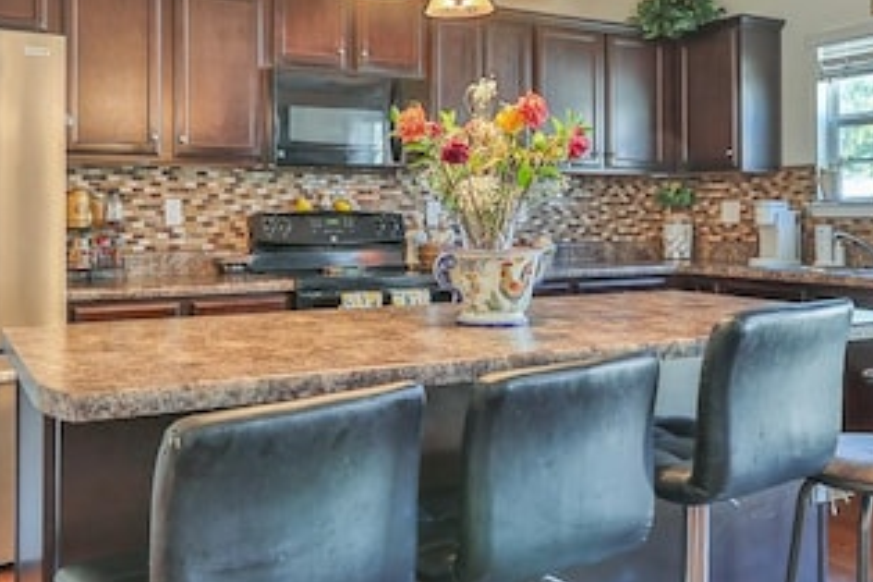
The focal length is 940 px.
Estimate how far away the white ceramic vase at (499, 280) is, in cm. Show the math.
Endpoints: (434, 264), (548, 264)
Real size ≈ 26.0 cm
Apparent size = 548 − 434 = 114 px
Distance = focal length × real size ÷ apparent size = 940 × 26.0 ÷ 114 = 214.4 cm
